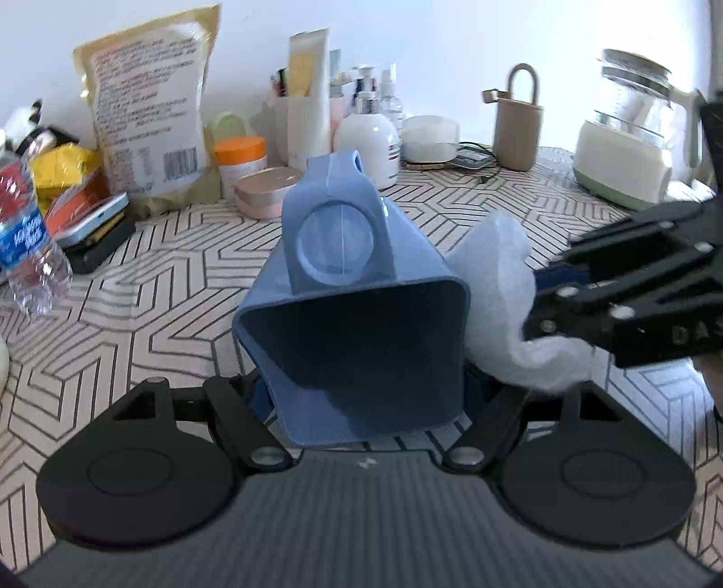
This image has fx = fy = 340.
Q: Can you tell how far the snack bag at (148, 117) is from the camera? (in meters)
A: approximately 0.264 m
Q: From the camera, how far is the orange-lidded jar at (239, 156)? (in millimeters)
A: approximately 330 mm
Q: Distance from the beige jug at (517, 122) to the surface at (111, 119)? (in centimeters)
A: approximately 53.0 cm
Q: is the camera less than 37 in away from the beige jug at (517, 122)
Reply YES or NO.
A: YES
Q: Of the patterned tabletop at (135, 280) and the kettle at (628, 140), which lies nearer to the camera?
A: the patterned tabletop
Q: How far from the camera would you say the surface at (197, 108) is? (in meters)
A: approximately 0.280 m
